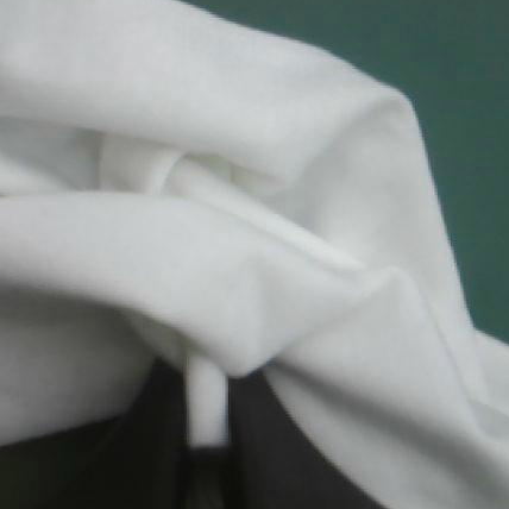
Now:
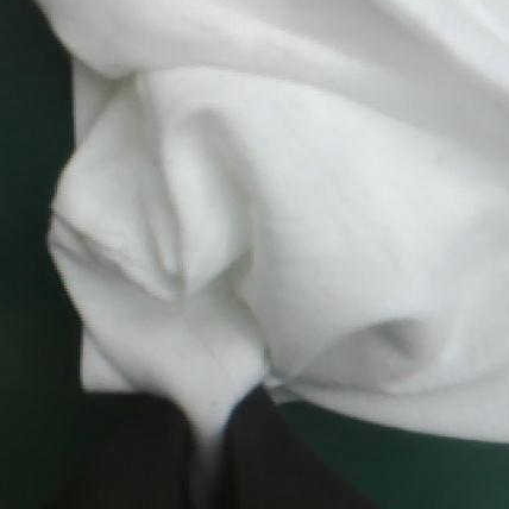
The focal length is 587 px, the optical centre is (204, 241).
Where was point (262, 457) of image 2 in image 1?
on the gripper
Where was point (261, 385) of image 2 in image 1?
on the gripper
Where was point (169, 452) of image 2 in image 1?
on the gripper
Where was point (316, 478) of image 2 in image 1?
on the gripper
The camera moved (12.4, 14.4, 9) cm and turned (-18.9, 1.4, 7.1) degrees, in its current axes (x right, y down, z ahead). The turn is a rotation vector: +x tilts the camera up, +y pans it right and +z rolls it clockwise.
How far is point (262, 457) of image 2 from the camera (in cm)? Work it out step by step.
In image 1: it moves with the camera, so can't triangulate
Estimated depth: about 7.9 cm
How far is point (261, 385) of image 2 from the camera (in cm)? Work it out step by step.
In image 1: it moves with the camera, so can't triangulate
Estimated depth: about 10.0 cm
